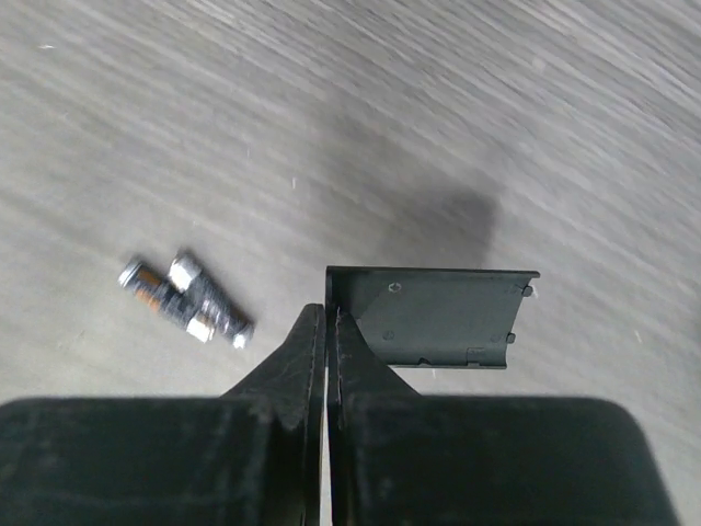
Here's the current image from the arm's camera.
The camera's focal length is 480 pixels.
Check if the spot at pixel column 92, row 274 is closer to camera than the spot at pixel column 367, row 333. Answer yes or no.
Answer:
No.
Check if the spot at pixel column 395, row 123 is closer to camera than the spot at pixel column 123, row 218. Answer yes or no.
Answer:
Yes.
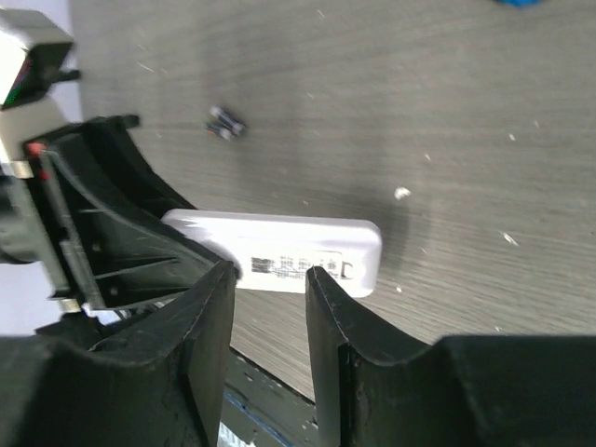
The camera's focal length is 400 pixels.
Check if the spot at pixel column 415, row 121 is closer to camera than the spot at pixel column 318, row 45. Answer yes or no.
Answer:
Yes.
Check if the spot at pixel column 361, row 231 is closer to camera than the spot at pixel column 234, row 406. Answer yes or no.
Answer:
Yes.
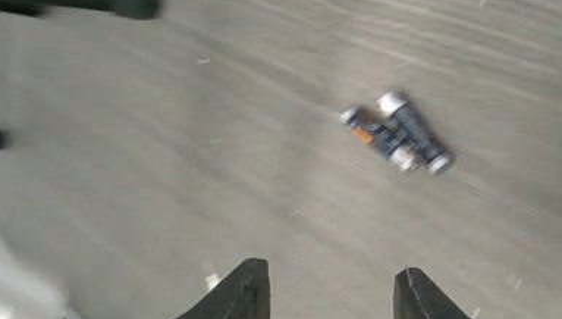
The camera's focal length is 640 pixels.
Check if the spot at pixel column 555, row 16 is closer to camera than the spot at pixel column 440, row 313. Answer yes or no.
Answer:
No.
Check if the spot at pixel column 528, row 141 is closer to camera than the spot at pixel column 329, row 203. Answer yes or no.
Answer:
Yes.
